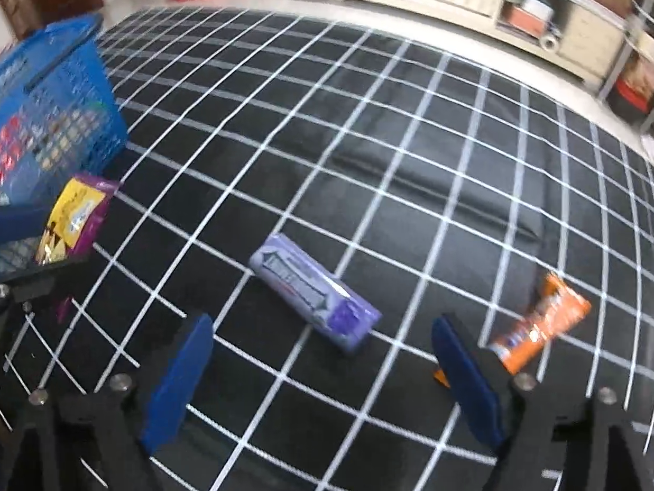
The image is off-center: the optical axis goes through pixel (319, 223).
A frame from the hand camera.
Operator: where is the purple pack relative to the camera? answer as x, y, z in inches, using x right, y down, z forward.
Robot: (-0.1, 1.3, 6.8)
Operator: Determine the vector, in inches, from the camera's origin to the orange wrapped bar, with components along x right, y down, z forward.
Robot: (4.9, 2.2, 6.0)
